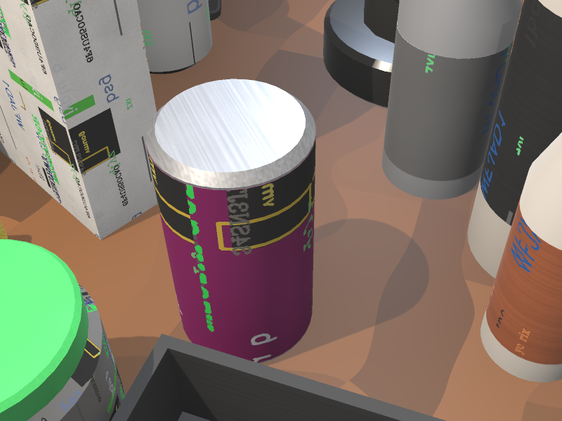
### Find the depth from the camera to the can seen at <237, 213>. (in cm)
25.9

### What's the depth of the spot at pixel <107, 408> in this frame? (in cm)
26.3

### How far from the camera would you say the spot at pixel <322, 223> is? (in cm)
40.1

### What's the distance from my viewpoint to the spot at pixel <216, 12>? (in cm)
56.0

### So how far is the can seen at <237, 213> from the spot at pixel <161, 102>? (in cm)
24.8

